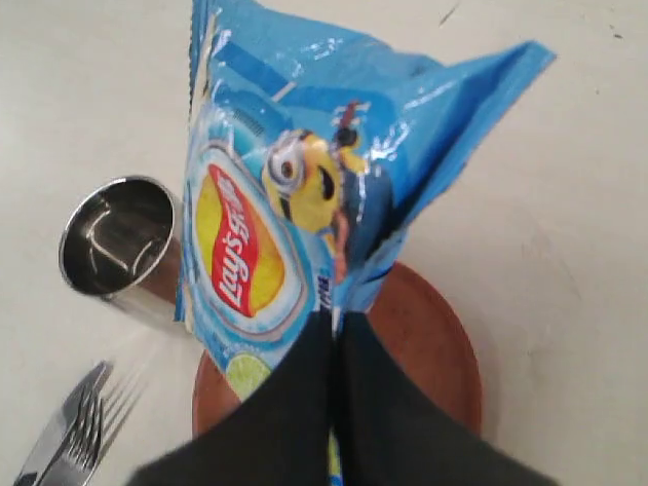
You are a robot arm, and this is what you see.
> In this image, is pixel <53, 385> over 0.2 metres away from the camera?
Yes
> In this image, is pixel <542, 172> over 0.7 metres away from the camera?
No
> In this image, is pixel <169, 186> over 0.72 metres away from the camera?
No
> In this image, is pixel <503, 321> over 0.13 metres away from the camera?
Yes
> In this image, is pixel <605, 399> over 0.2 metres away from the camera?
Yes
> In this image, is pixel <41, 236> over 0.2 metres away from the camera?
Yes
